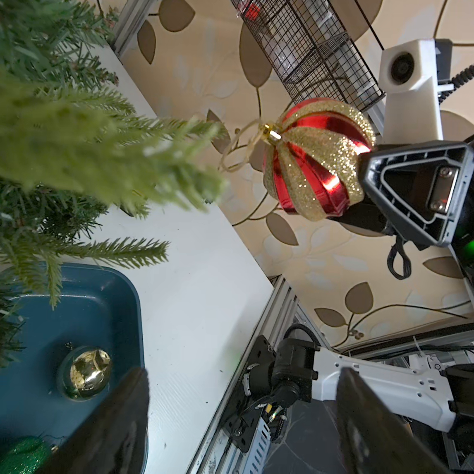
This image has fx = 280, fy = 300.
Are the jaws nearer the red-and-gold ball located at (320,135) or the shiny gold ball located at (85,367)? Format: JSON
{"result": "red-and-gold ball"}
